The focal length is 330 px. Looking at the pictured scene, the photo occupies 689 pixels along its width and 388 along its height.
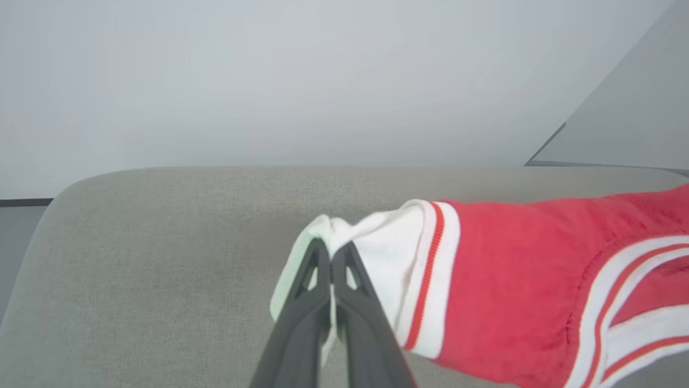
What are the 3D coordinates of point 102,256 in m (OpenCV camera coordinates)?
(-0.289, 0.074, 0.379)

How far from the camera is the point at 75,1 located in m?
0.399

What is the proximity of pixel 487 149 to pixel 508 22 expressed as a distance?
286 mm

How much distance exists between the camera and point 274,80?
1.713 feet

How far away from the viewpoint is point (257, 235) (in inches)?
16.38

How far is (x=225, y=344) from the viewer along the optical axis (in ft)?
1.125

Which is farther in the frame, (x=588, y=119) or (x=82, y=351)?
(x=588, y=119)

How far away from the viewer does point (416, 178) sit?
508 millimetres

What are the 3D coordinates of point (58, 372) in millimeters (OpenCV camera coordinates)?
(-289, 181, 311)

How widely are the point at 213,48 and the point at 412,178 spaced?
0.354 meters

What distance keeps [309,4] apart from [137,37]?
9.91 inches

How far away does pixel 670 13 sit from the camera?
17.06 inches

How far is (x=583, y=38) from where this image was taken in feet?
1.535

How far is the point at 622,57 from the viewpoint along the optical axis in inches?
19.48

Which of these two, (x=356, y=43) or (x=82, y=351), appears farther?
(x=356, y=43)

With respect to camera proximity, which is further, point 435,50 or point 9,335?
point 435,50

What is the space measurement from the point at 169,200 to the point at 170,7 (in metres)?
0.255
